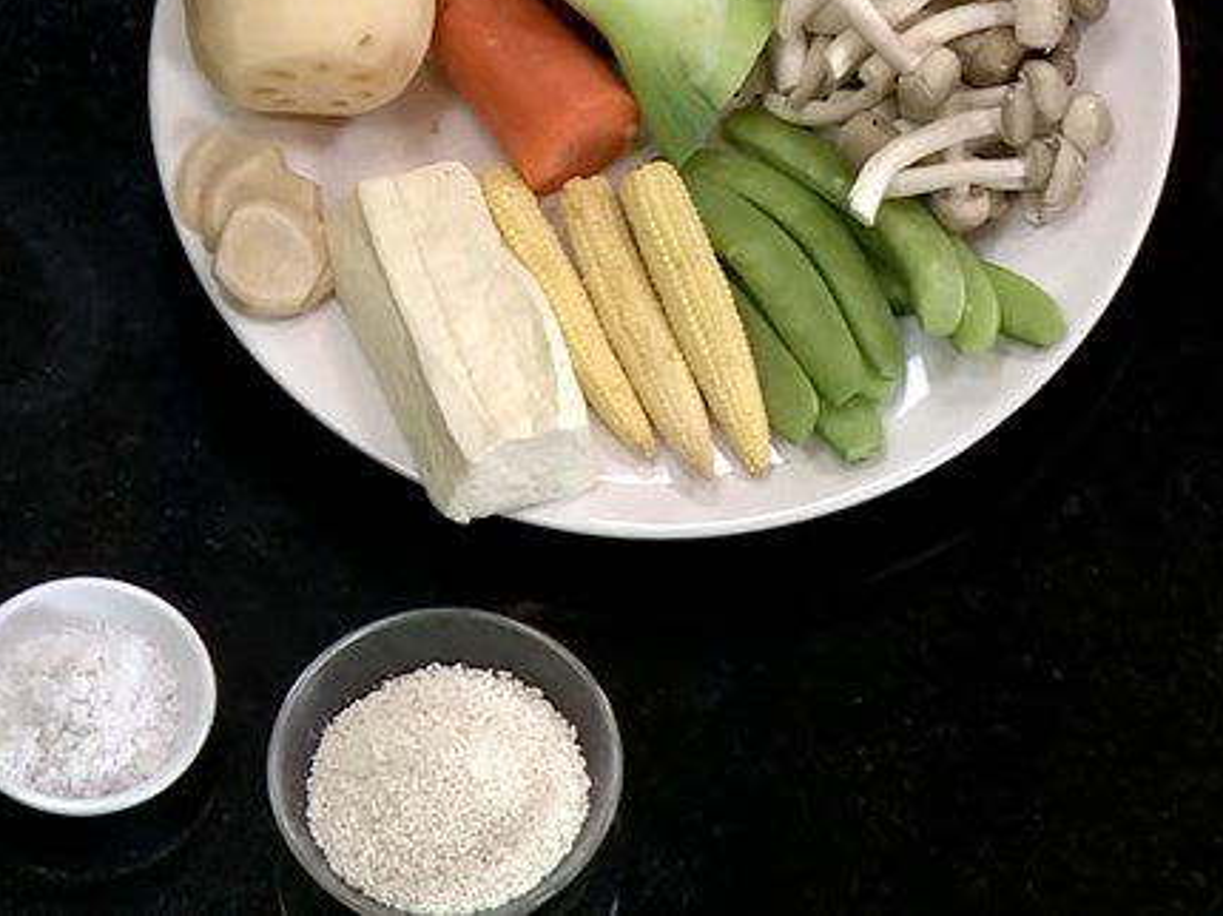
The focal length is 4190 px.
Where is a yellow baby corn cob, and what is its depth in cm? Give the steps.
Position in the image: (698, 308)
Edges: (644, 166), (763, 467)
Size in pixels = √((763 − 644)² + (467 − 166)²) = 324 px
Actual size ≈ 8.9 cm
Distance from the camera = focal length × actual size / size in pixels = 4190 × 8.9 / 324 = 115.1 cm
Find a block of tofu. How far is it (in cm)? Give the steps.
Position in the image: (459, 342)
Edges: (382, 177), (536, 502)
Size in pixels = √((536 − 382)² + (502 − 177)²) = 360 px
Actual size ≈ 9.6 cm
Distance from the camera = focal length × actual size / size in pixels = 4190 × 9.6 / 360 = 111.7 cm
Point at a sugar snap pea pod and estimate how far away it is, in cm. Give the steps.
Position in the image: (891, 226)
Edges: (740, 109), (962, 302)
Size in pixels = √((962 − 740)² + (302 − 109)²) = 294 px
Actual size ≈ 8.1 cm
Distance from the camera = focal length × actual size / size in pixels = 4190 × 8.1 / 294 = 115.4 cm
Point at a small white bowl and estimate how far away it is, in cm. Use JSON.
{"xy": [86, 610], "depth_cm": 112.9}
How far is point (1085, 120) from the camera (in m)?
1.157
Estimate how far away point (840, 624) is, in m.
1.153
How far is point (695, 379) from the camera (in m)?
1.150
